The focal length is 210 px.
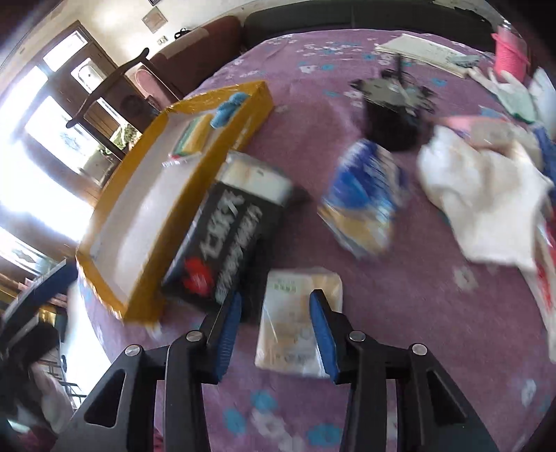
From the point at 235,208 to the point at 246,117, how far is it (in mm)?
135

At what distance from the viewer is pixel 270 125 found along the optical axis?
0.232m

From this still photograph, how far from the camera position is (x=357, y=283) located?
130mm

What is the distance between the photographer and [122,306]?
0.585ft

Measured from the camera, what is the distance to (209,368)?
0.203ft

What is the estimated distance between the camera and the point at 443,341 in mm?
91

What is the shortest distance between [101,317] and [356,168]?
1.033 ft

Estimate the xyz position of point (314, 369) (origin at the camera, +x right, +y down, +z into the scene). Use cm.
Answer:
(2.3, 7.4, 10.5)

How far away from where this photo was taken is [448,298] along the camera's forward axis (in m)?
0.101

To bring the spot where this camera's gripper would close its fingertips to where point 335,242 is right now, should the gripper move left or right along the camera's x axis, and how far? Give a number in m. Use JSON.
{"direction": "right", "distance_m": 0.042}

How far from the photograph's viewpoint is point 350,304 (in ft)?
0.413

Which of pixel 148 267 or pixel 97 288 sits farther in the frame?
pixel 97 288

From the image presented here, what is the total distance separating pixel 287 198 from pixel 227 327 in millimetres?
98

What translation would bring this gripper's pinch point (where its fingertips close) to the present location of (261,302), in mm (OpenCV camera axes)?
(-10, 8, 18)

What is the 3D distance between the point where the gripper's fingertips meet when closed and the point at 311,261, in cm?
3.7

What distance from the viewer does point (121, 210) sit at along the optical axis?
27.6cm

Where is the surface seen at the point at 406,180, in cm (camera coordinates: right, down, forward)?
(10.7, -4.8, 14.5)

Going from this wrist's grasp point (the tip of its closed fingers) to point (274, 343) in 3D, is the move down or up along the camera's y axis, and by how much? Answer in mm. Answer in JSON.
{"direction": "down", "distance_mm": 24}

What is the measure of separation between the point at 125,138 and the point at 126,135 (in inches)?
1.29

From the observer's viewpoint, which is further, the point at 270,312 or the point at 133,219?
the point at 133,219

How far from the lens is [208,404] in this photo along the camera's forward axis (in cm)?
12.3

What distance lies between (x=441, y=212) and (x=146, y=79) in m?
1.511

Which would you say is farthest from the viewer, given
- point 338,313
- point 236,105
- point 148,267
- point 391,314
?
point 236,105

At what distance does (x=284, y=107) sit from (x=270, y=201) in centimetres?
17.3

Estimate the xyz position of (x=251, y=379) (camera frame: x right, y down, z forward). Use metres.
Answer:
(-0.016, 0.097, 0.125)

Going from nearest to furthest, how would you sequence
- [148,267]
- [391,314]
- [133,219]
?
1. [391,314]
2. [148,267]
3. [133,219]
